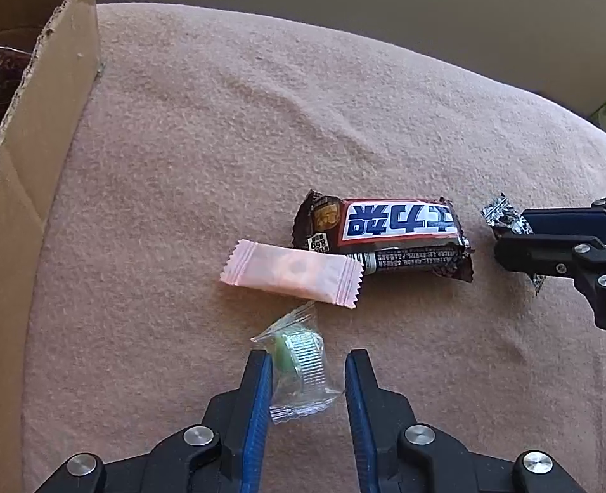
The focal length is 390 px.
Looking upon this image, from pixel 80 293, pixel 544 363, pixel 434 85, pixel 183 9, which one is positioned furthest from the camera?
pixel 434 85

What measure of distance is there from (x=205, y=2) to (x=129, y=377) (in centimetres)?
64.2

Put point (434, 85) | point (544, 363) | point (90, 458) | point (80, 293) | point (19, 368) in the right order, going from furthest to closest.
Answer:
1. point (434, 85)
2. point (544, 363)
3. point (80, 293)
4. point (19, 368)
5. point (90, 458)

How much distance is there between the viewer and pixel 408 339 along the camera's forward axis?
15.3cm

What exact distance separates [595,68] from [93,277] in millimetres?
1022

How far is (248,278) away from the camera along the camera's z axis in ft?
0.45

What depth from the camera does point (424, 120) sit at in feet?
0.67

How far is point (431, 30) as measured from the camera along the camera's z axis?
628 millimetres

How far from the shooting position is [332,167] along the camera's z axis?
17.5cm

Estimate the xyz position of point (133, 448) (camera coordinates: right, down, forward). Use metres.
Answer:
(-0.059, 0.069, 0.112)

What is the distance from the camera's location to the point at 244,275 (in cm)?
13.9

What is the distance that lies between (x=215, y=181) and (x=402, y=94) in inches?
4.86

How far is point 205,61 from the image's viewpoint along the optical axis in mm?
179

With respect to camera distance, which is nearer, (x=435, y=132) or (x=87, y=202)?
(x=87, y=202)

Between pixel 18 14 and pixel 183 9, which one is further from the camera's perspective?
pixel 183 9

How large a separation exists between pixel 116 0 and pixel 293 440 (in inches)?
28.00

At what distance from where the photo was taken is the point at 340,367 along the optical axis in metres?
0.14

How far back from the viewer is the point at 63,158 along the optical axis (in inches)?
5.35

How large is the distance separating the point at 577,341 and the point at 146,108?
25.9cm

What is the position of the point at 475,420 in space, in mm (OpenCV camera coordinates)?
(76, 76, 147)

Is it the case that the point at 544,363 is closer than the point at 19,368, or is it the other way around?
the point at 19,368

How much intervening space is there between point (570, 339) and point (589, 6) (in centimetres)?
74.4

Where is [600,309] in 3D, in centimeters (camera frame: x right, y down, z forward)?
(10.9, 2.2, 11.0)
